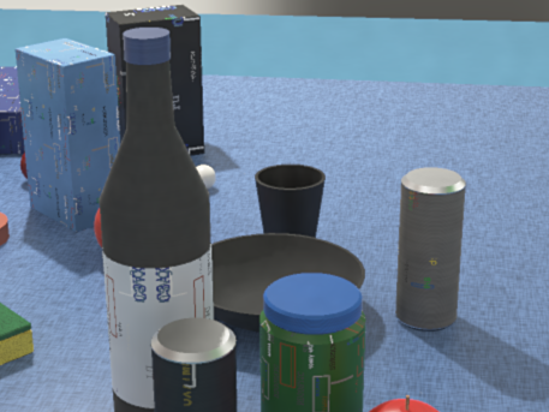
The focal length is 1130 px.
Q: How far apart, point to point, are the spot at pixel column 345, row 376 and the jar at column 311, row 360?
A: around 3.0 centimetres
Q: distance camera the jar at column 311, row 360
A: around 78.3 centimetres
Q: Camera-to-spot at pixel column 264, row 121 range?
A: around 150.2 centimetres
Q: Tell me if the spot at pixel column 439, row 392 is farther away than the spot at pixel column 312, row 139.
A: no
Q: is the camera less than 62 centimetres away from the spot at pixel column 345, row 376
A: no
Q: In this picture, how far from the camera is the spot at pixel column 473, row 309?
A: around 101.7 centimetres
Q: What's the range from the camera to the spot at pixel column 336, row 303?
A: around 79.1 centimetres
